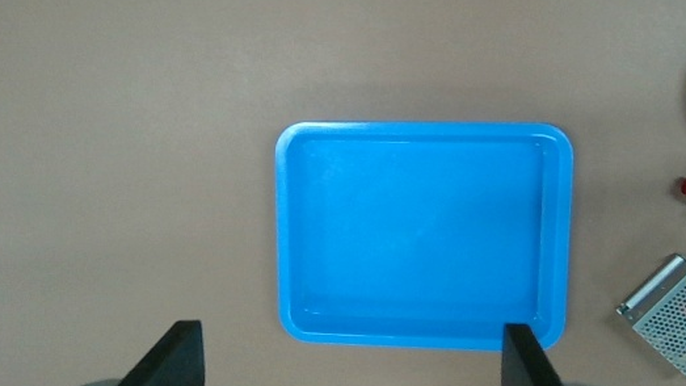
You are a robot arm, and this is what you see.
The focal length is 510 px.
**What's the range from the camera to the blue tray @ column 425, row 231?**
Somewhere near 0.608m.

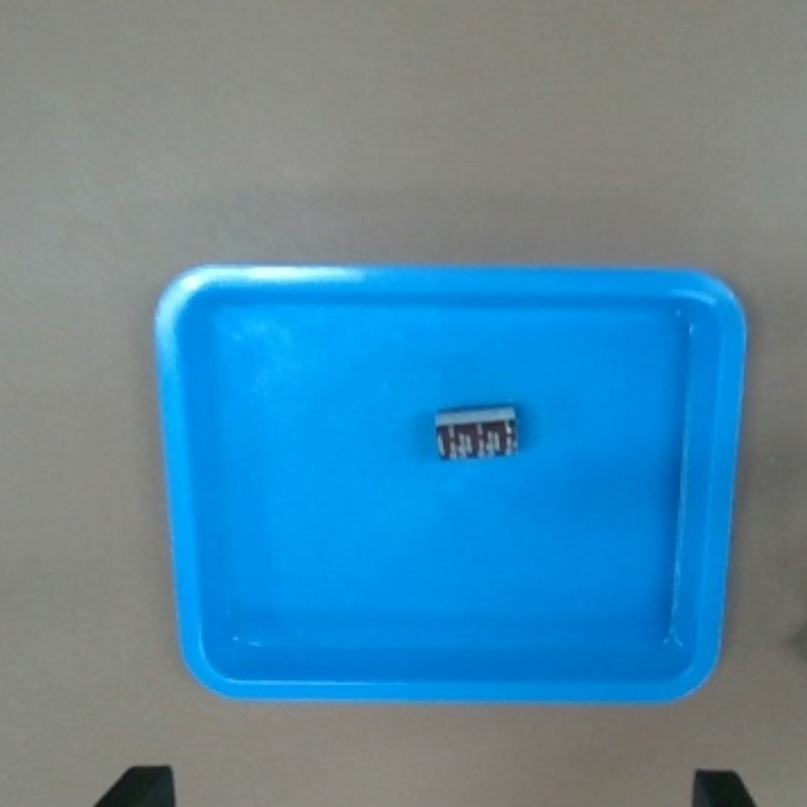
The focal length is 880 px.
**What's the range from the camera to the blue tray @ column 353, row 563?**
Somewhere near 0.555m.

